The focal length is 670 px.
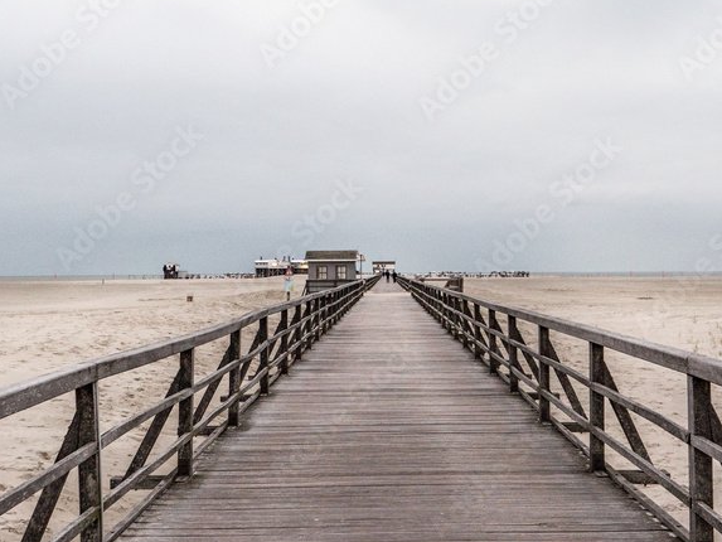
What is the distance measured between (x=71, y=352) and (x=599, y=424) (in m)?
12.9

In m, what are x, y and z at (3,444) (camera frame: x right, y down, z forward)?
(-4.22, 2.05, 8.35)

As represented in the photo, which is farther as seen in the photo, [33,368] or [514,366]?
[33,368]

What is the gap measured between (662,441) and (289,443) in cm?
599

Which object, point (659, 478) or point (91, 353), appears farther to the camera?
point (91, 353)

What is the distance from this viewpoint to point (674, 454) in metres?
8.66

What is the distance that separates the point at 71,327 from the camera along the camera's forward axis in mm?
19795

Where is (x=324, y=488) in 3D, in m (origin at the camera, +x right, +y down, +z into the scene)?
(-0.24, 1.51, 4.76)

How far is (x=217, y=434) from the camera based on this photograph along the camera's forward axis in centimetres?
611

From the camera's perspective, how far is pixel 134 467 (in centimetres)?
422

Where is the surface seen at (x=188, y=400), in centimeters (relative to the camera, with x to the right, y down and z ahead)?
(-125, 94, 505)

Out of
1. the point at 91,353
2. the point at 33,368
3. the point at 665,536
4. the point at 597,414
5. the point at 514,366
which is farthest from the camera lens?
the point at 91,353

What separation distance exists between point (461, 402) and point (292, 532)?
13.2 ft

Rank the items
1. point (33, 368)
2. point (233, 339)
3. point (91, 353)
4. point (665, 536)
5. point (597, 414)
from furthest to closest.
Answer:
point (91, 353)
point (33, 368)
point (233, 339)
point (597, 414)
point (665, 536)

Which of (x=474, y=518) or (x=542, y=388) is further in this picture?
(x=542, y=388)

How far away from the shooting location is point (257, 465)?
5.35 meters

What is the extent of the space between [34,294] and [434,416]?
58.4 meters

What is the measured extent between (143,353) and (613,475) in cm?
328

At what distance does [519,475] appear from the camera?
4.93m

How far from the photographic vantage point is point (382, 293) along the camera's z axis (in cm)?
4270

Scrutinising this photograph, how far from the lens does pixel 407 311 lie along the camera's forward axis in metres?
23.3

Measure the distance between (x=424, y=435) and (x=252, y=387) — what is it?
221 cm

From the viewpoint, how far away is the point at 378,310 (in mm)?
23995
